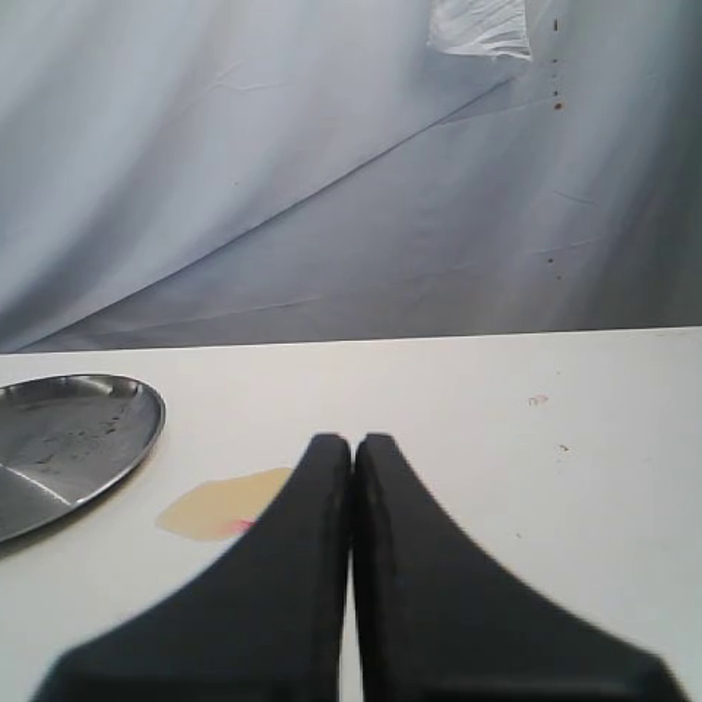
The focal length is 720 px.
Where does the spill located at (223, 502) sit, left or right, with respect to the gripper?
=> left
How far should I advance the hand so its fingertips are level with the spill located at (223, 502)?
=> 34.2 centimeters
